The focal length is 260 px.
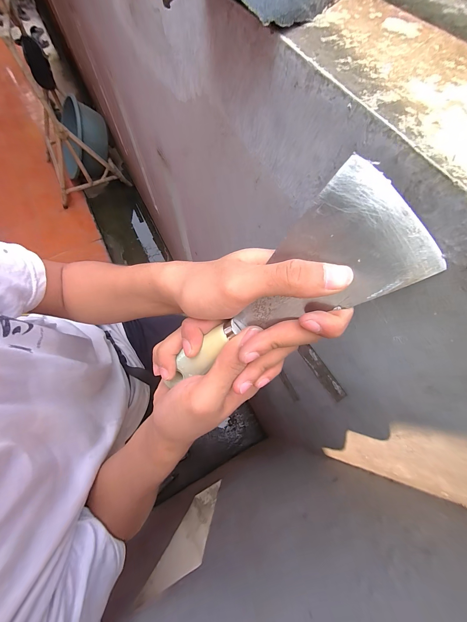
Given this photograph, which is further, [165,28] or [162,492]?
[162,492]

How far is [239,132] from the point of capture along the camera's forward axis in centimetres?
25.6

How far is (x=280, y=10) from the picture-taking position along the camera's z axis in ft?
0.499

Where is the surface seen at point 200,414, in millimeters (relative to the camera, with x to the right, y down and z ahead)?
(-22, 68, 171)

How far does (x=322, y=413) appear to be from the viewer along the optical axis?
1.283 ft

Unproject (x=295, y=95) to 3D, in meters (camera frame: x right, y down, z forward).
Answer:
(0.040, -0.140, 0.167)

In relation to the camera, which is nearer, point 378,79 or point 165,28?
point 378,79

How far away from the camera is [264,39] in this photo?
0.171 metres

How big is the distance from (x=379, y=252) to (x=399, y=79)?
0.092 metres

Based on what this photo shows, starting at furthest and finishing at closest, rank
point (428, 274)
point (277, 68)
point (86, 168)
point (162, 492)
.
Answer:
point (86, 168) > point (162, 492) > point (277, 68) > point (428, 274)

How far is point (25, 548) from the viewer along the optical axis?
0.202 metres

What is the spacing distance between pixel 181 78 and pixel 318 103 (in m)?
0.272

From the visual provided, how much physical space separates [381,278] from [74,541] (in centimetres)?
36.5

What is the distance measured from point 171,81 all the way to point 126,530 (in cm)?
58.9

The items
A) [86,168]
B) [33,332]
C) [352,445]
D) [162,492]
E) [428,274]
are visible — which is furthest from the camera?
[86,168]

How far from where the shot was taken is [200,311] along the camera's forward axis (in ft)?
0.557

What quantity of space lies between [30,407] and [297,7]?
0.381 meters

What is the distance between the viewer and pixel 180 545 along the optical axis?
54.9 centimetres

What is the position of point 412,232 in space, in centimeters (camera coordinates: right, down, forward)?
(8.8, -3.9, 12.7)

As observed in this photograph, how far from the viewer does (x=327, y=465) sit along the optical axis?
0.424 meters

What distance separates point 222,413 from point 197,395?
0.096ft

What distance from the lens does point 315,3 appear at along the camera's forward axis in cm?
16.1
